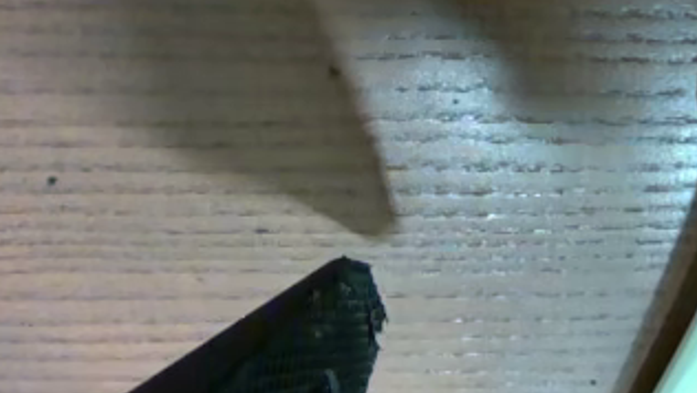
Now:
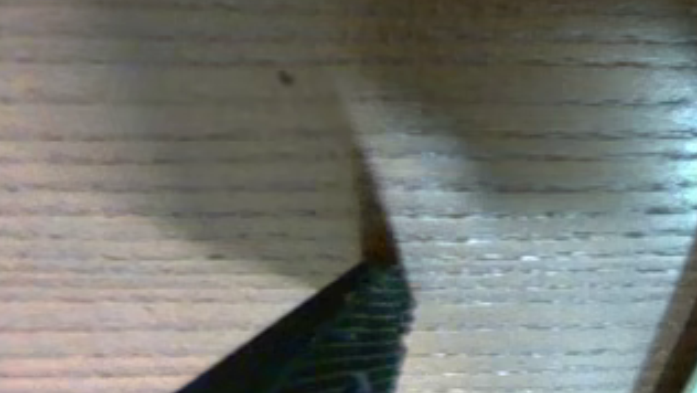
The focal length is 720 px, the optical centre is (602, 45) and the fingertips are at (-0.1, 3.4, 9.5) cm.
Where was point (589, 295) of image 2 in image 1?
[594, 265]
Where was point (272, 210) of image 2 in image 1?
[315, 189]
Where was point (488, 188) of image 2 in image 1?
[506, 168]
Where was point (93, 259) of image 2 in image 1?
[153, 233]
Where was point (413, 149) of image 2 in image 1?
[441, 133]
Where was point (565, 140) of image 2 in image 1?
[573, 125]
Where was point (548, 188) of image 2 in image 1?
[558, 168]
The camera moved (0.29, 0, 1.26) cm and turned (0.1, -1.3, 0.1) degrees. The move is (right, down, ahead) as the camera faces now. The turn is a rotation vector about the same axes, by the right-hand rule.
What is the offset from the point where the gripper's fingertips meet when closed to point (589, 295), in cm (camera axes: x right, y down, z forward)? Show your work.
In image 1: (594, 265)
Lens distortion: small
Without the rotation = (594, 265) rotated by (-0.1, 1.3, -0.1) degrees = (611, 266)
Shift in y = 266 − 295 = -29 px
Pixels from centre = 266 − 45 = 221 px
Depth = (focal length × move down − pixels from centre × move ahead) / shift = (720 × 0 − 221 × 1.26) / (-29) = (0 − 278.46) / (-29) = -278.46 / (-29) = 9.6 cm
Right of the camera = (x − centre x) × depth / focal length = (589 − 602) × 9.6 / 720 = -0.2 cm
Down from the camera = (y − centre y) × depth / focal length = (295 − 45) × 9.6 / 720 = 3.3 cm
From the fingertips = (right, down, depth) − fingertips = (-0.2, 3.3, 9.6) − (-0.1, 3.4, 9.5) = (-0.1, -0.1, 0.1) cm
Between the fingers? yes
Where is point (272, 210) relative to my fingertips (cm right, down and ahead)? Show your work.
In image 1: (315, 189)
Lens distortion: small
Without the rotation = (315, 189) rotated by (-0.1, 1.3, -0.1) degrees = (334, 190)
Shift in x = 334 − 272 = 62 px
Pixels from centre = 334 − 602 = -268 px
Depth = (focal length × move right − pixels from centre × move ahead) / shift = (720 × 0.29 − (-268) × 1.26) / 62 = (208.8 − (-337.68)) / 62 = 546.48 / 62 = 8.8 cm
Right of the camera = (x − centre x) × depth / focal length = (272 − 602) × 8.8 / 720 = -4.0 cm
Down from the camera = (y − centre y) × depth / focal length = (210 − 45) × 8.8 / 720 = 2.0 cm
From the fingertips = (right, down, depth) − fingertips = (-4.0, 2.0, 8.8) − (-0.1, 3.4, 9.5) = (-3.9, -1.4, -0.7) cm
Between the fingers? maybe
